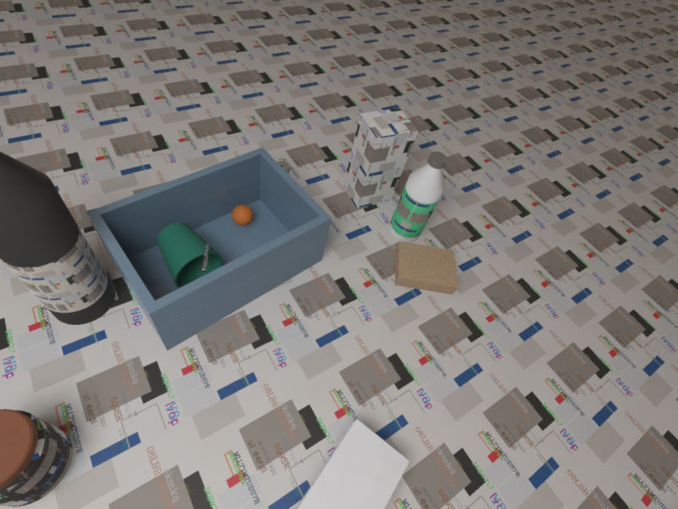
The estimated depth of the surface at (430, 187) from the camera is 67.0 centimeters.
The cup @ (185, 250) sits 59.1 centimeters from the camera.
The bottle @ (419, 199) is at a depth of 68.7 centimeters.
